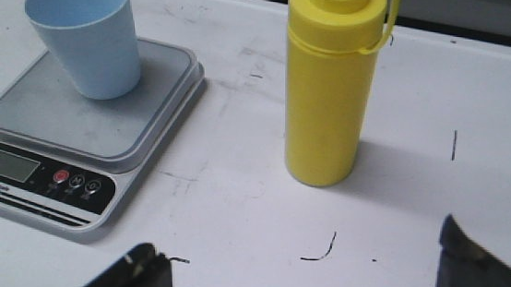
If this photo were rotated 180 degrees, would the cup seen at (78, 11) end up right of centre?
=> yes
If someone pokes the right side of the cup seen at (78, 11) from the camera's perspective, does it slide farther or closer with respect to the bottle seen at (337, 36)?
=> farther
